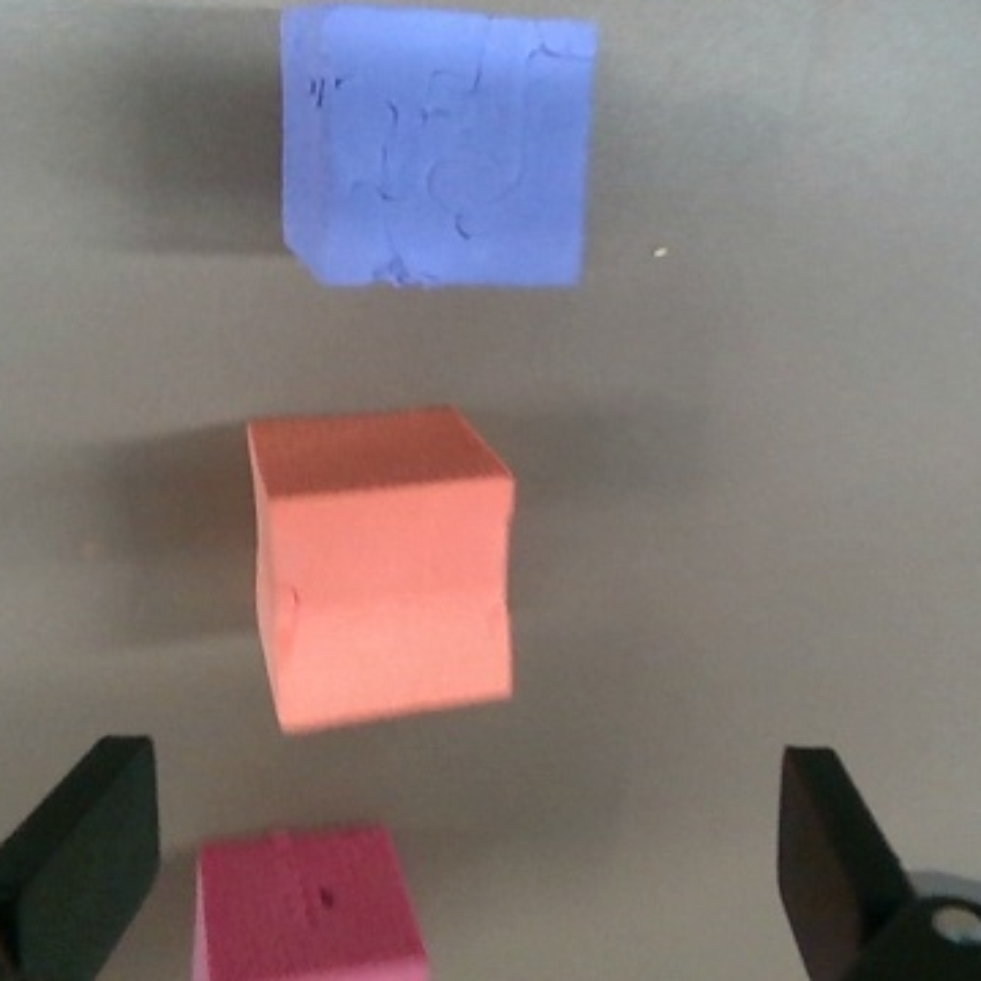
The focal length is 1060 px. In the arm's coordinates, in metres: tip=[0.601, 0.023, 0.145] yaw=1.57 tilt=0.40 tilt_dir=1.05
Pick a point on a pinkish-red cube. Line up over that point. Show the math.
Pinkish-red cube: pixel (309, 941)
Where the gripper would land: (351, 562)
Offset right in the picture ~ -0.017 m
Offset up in the picture ~ -0.123 m
Picture right, in the arm's axes = (cos(yaw), sin(yaw)) = (cos(1.57), sin(1.57)) = (0.001, 1.000)
Picture up, in the arm's axes = (-sin(yaw), cos(yaw)) = (-1.000, 0.001)
Move = offset right * picture right + offset up * picture up = -0.017 * (0.001, 1.000) + (-0.123) * (-1.000, 0.001) = (0.123, -0.017) m
Goal = tip + move = (0.601, 0.023) + (0.123, -0.017) = (0.724, 0.006) m
Distance to move = sqrt(0.123**2 + (-0.017)**2) = 0.124 m
Lined up already (within 0.02 m)? 0.124 >= 0.02, so no
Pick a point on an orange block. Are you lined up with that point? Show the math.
Orange block: pixel (377, 606)
Where the gripper would land: (351, 562)
Offset right in the picture ~ 0.006 m
Offset up in the picture ~ -0.014 m
Picture right, in the arm's axes = (cos(yaw), sin(yaw)) = (cos(1.57), sin(1.57)) = (0.001, 1.000)
Picture up, in the arm's axes = (-sin(yaw), cos(yaw)) = (-1.000, 0.001)
Move = offset right * picture right + offset up * picture up = 0.006 * (0.001, 1.000) + (-0.014) * (-1.000, 0.001) = (0.014, 0.006) m
Goal = tip + move = (0.601, 0.023) + (0.014, 0.006) = (0.615, 0.029) m
Distance to move = sqrt(0.014**2 + 0.006**2) = 0.015 m
Lined up (within 0.02 m)? 0.015 < 0.02, so yes
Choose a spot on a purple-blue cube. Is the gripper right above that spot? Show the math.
Purple-blue cube: pixel (442, 143)
Where the gripper would land: (351, 562)
Offset right in the picture ~ 0.026 m
Offset up in the picture ~ 0.096 m
Picture right, in the arm's axes = (cos(yaw), sin(yaw)) = (cos(1.57), sin(1.57)) = (0.001, 1.000)
Picture up, in the arm's axes = (-sin(yaw), cos(yaw)) = (-1.000, 0.001)
Move = offset right * picture right + offset up * picture up = 0.026 * (0.001, 1.000) + 0.096 * (-1.000, 0.001) = (-0.096, 0.026) m
Goal = tip + move = (0.601, 0.023) + (-0.096, 0.026) = (0.505, 0.049) m
Distance to move = sqrt((-0.096)**2 + 0.026**2) = 0.099 m
Lined up (within 0.02 m)? 0.099 >= 0.02, so no
